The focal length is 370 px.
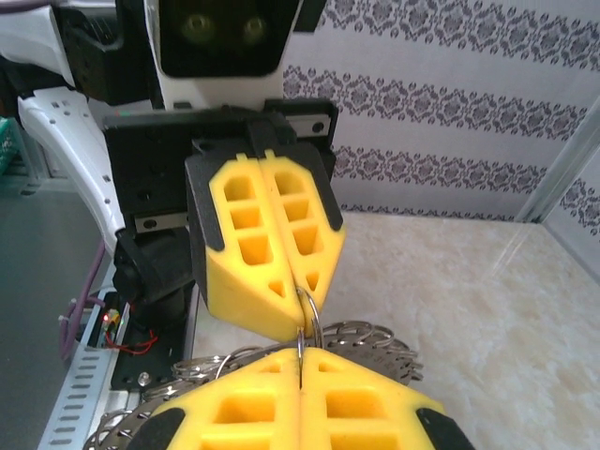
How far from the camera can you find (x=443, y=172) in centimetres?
76.8

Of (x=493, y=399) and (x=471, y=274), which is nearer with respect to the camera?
(x=493, y=399)

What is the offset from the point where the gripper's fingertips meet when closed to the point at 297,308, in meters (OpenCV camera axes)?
(-0.001, -0.011, 0.020)

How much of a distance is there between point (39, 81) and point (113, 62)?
9.60 inches

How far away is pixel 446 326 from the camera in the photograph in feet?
1.76

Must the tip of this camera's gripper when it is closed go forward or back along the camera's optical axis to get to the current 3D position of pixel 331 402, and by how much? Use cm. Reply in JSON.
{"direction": "back", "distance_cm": 2.2}

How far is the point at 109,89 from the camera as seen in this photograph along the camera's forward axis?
0.23 meters

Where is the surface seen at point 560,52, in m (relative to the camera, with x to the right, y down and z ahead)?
(0.447, -0.303, 0.627)

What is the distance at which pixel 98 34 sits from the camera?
22.5 centimetres

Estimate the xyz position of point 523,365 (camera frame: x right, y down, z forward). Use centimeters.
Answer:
(30.8, 18.8, 50.3)

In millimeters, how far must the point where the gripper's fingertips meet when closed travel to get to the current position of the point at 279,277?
31

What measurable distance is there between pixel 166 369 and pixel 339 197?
0.49 m

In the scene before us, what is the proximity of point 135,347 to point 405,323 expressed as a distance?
1.171 ft

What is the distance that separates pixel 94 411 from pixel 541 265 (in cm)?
74.0

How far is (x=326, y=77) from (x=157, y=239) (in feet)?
1.32

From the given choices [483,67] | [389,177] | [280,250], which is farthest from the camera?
[389,177]

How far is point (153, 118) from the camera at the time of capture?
13.6 centimetres

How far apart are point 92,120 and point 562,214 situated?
896 mm

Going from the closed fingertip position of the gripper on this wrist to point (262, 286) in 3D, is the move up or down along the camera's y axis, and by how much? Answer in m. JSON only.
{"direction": "up", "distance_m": 0.018}

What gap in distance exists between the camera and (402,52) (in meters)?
0.60

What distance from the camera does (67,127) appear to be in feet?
1.27

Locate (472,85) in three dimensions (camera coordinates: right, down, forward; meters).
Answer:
(0.305, -0.254, 0.649)

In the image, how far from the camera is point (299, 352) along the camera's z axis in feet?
0.28

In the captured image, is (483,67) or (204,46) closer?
(204,46)

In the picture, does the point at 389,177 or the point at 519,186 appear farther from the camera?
the point at 519,186

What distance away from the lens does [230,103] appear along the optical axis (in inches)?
6.09

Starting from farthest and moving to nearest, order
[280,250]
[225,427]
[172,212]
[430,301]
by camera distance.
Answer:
[430,301], [172,212], [280,250], [225,427]
